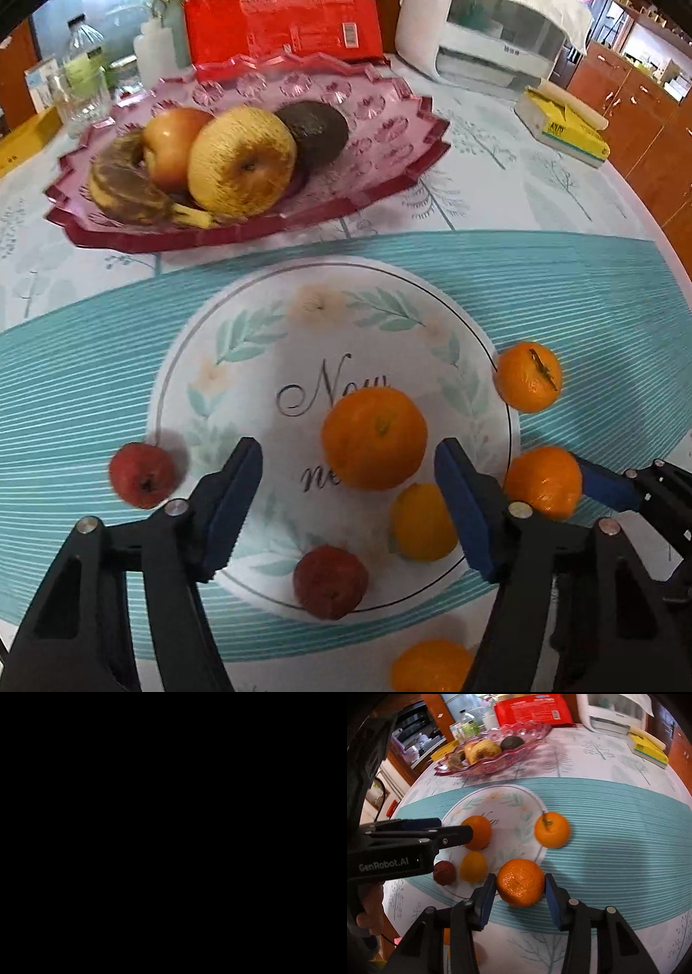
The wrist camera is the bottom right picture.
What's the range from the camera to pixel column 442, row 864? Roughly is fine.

15 centimetres

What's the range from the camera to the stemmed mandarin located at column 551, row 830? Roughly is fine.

12 centimetres

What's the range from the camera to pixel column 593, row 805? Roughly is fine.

16 centimetres

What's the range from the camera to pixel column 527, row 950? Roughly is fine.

10 centimetres

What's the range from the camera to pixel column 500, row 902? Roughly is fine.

13 centimetres

